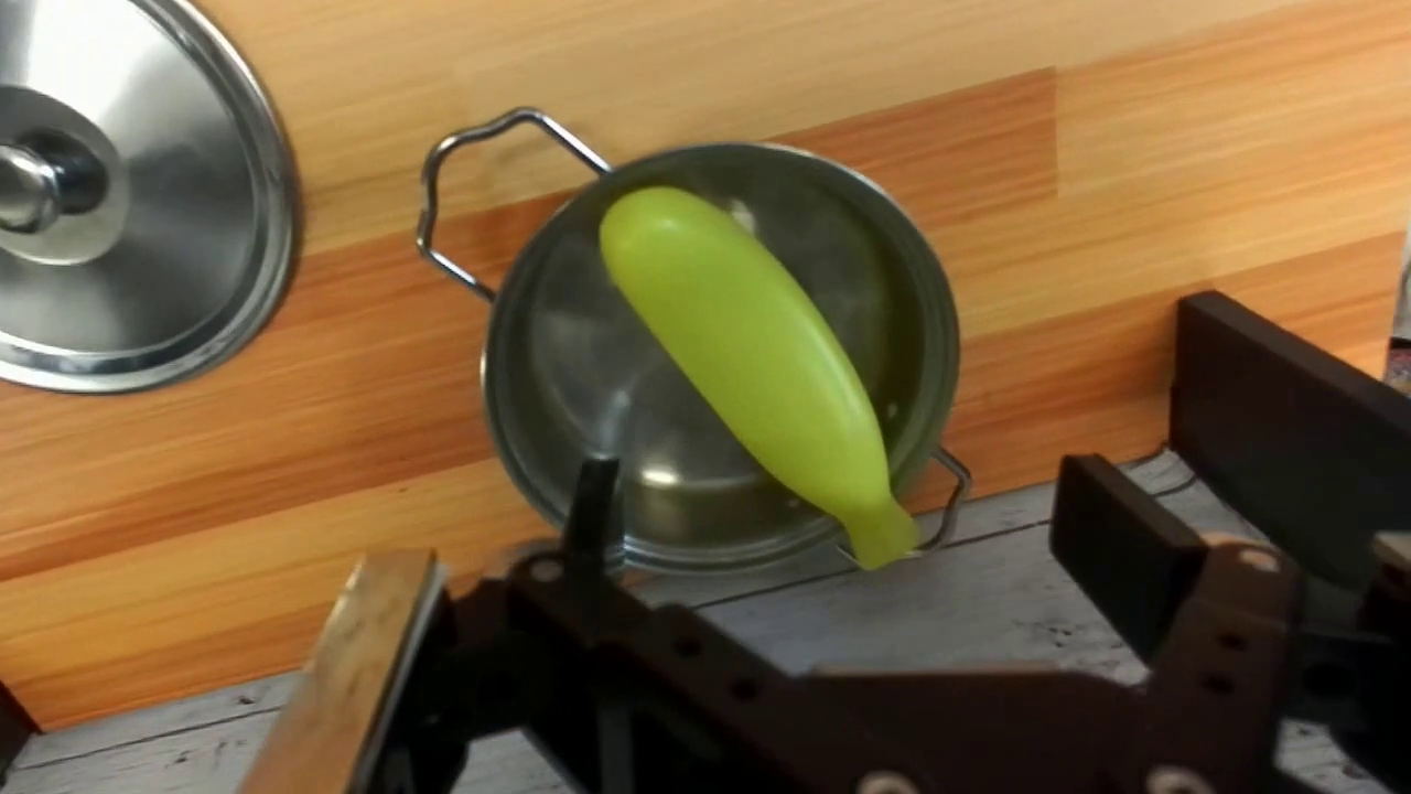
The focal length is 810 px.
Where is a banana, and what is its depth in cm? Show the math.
Position in the image: (755, 352)
Opposite edges: (632, 192), (917, 548)
Span in the image = √((917 − 632)² + (548 − 192)²) = 456 px
Actual span ≈ 10.2 cm
Distance from the camera = focal length × actual span / span in the image = 810 × 10.2 / 456 = 18.1 cm
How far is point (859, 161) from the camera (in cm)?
18.3
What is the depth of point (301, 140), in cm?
17.1
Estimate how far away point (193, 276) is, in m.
0.179
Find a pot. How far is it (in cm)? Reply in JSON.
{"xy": [574, 365], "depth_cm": 19.2}
